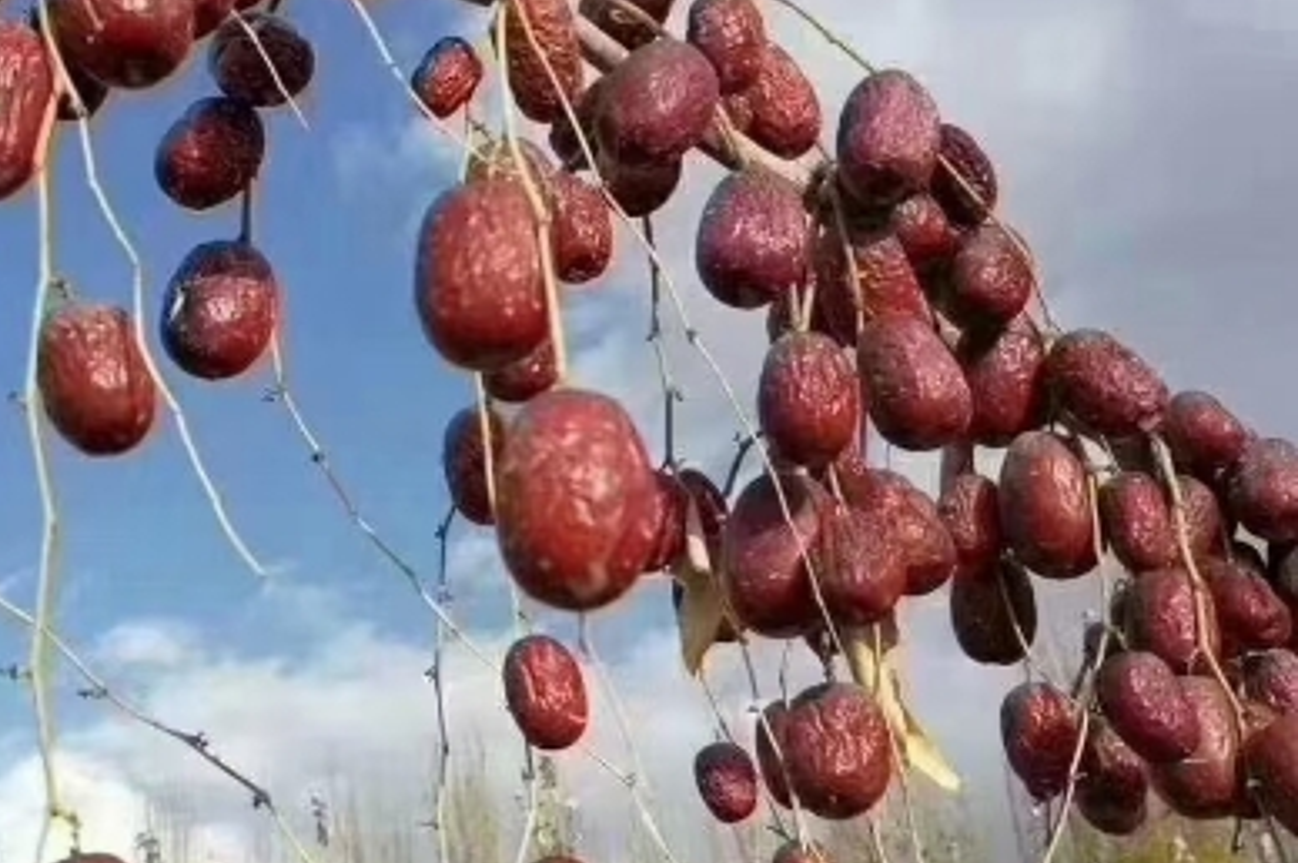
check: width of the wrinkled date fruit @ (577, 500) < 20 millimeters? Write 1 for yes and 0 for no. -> 0
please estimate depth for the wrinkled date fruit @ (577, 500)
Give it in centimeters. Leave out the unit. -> 63.7
